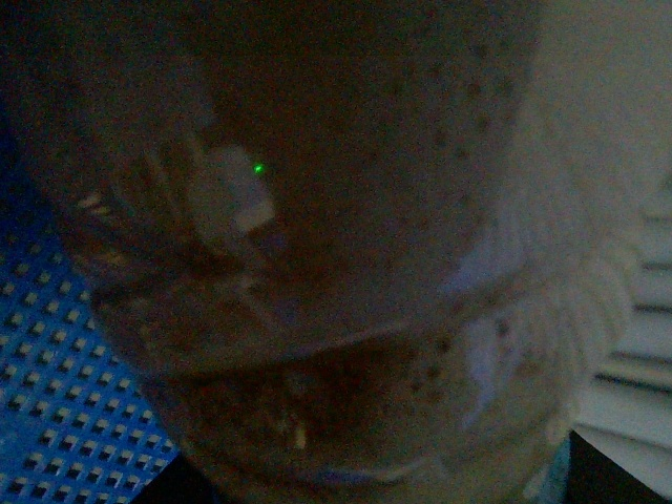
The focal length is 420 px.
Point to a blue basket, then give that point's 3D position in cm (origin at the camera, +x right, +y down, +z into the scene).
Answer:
(53, 399), at (-18.3, 9.2, 26.8)

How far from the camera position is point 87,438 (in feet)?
0.912

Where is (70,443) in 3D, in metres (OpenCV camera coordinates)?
(-0.175, 0.123, 0.273)

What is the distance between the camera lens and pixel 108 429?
285 millimetres

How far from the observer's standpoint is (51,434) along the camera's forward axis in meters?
0.268

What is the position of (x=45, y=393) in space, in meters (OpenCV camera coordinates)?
(-0.186, 0.087, 0.265)

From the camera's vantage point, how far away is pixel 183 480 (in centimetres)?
7.5

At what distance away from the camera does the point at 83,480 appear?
27.9cm

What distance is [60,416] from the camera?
270mm

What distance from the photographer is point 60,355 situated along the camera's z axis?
0.268 metres

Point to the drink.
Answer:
(347, 263)

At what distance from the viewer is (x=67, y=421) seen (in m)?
0.273
